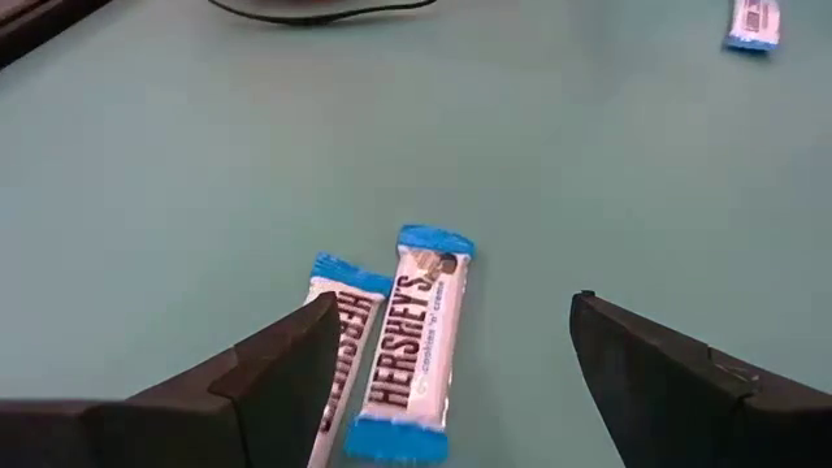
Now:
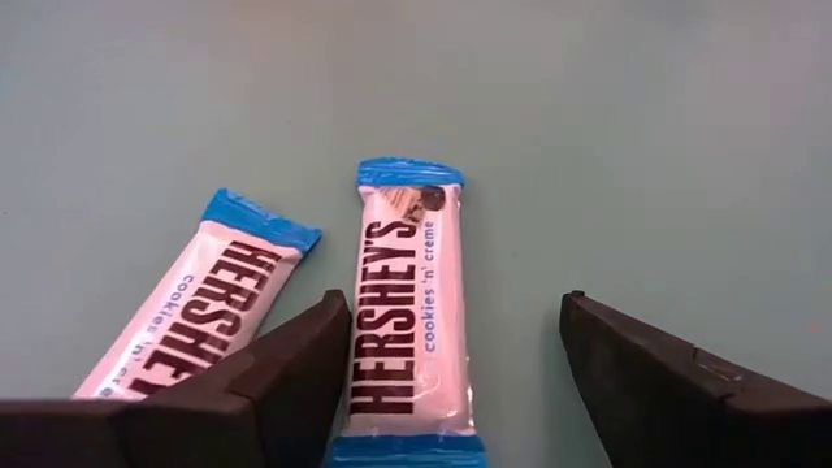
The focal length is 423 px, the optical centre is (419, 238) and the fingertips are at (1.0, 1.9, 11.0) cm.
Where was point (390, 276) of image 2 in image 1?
[408, 316]
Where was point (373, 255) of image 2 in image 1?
[399, 300]
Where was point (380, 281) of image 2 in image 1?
[401, 318]
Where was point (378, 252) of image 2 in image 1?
[403, 298]
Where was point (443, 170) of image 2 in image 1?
[462, 241]
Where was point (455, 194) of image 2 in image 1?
[464, 262]
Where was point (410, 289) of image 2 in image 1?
[419, 327]
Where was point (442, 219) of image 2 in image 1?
[451, 280]
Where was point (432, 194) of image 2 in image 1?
[448, 260]
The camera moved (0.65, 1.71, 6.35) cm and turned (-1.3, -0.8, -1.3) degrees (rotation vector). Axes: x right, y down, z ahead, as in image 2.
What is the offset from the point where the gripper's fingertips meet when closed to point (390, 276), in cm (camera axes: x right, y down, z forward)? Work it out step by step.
In image 1: (408, 316)
Lens distortion: small
With the camera's turn undone = (408, 316) rotated by (1.3, 0.8, 1.3) degrees = (412, 306)
Disparity in y = 306 − 276 = 30 px
Pixels from centre = 306 − 238 = 68 px
Depth = (focal length × move down − pixels from centre × move ahead) ÷ disparity = (423 × 1.71 − 68 × 6.35) ÷ 30 = (723.33 − 431.8) ÷ 30 = 291.53 ÷ 30 = 9.7 cm
Right of the camera = (x − centre x) × depth ÷ focal length = (390 − 419) × 9.7 ÷ 423 = -0.7 cm
Down from the camera = (y − centre y) × depth ÷ focal length = (276 − 238) × 9.7 ÷ 423 = 0.9 cm
Offset = (right, down, depth) − fingertips = (-0.7, 0.9, 9.7) − (1.0, 1.9, 11.0) = (-1.7, -1.0, -1.3) cm
If I closed now, would that point be between the fingertips? maybe
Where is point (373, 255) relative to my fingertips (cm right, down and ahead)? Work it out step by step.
In image 1: (399, 300)
Lens distortion: small
With the camera's turn undone = (399, 300) rotated by (1.3, 0.8, 1.3) degrees = (404, 290)
Disparity in y = 290 − 255 = 35 px
Pixels from centre = 290 − 238 = 52 px
Depth = (focal length × move down − pixels from centre × move ahead) ÷ disparity = (423 × 1.71 − 52 × 6.35) ÷ 35 = (723.33 − 330.2) ÷ 35 = 393.13 ÷ 35 = 11.2 cm
Right of the camera = (x − centre x) × depth ÷ focal length = (373 − 419) × 11.2 ÷ 423 = -1.2 cm
Down from the camera = (y − centre y) × depth ÷ focal length = (255 − 238) × 11.2 ÷ 423 = 0.5 cm
Offset = (right, down, depth) − fingertips = (-1.2, 0.5, 11.2) − (1.0, 1.9, 11.0) = (-2.2, -1.4, 0.2) cm
If I closed now, would that point be between the fingertips? maybe
